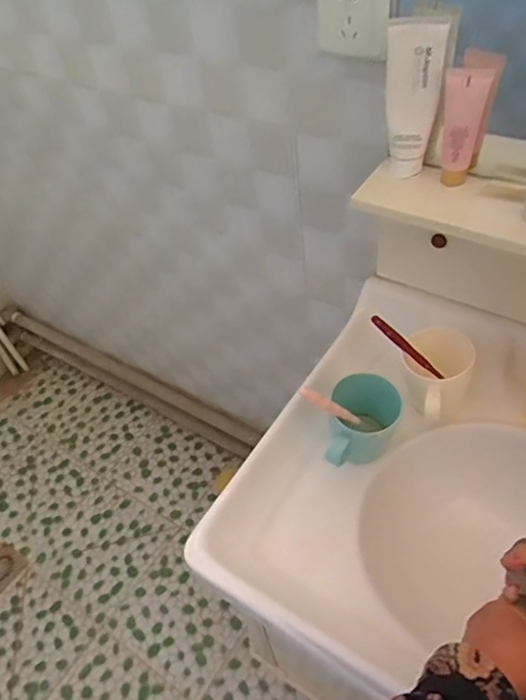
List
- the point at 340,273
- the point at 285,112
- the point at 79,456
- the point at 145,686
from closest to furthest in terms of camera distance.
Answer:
the point at 285,112 < the point at 340,273 < the point at 145,686 < the point at 79,456

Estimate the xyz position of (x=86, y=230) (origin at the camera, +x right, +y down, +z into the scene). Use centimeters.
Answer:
(-40.6, -27.5, 126.4)

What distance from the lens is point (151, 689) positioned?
1.235 m

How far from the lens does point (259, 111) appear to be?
0.749 metres

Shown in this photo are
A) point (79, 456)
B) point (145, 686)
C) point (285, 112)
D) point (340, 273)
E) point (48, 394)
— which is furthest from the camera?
point (48, 394)

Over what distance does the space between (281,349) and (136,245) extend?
15.14 inches

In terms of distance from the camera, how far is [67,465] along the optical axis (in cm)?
166.7

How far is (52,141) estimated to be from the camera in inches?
43.93

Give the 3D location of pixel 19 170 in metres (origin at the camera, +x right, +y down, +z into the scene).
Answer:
(-0.570, -0.420, 1.286)

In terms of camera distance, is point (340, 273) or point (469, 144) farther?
point (340, 273)

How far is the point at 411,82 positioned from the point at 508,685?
21.63 inches

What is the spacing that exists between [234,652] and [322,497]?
80.5cm

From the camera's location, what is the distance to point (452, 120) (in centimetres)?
58.0

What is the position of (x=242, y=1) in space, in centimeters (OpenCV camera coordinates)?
(-2.5, -41.8, 65.9)

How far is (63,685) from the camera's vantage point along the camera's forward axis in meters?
1.275

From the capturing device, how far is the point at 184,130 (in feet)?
2.836

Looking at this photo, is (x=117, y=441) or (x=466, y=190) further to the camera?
(x=117, y=441)

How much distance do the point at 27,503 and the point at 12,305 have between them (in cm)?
67.3

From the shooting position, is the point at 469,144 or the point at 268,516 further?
the point at 268,516

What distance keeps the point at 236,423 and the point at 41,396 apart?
2.669 feet

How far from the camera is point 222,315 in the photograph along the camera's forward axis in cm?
114.9

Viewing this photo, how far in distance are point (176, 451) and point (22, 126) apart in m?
0.949

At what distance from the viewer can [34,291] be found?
1.690m
